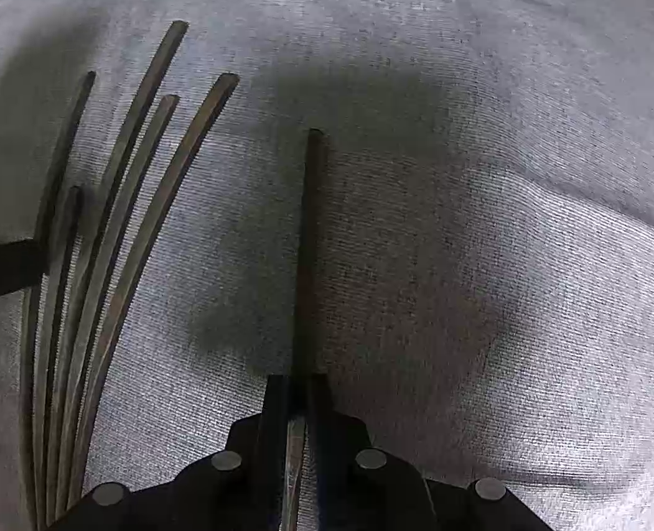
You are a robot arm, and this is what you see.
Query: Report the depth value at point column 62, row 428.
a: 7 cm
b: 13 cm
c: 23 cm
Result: b
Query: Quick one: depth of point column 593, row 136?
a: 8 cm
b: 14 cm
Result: b
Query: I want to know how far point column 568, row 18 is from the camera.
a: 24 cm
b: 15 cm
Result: b
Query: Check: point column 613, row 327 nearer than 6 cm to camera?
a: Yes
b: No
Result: b
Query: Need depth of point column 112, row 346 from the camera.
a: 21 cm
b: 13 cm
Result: b
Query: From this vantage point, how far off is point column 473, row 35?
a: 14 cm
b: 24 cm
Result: a
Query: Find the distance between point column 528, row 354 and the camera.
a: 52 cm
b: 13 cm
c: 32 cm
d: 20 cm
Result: b
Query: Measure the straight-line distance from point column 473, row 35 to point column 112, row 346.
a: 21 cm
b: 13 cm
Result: a
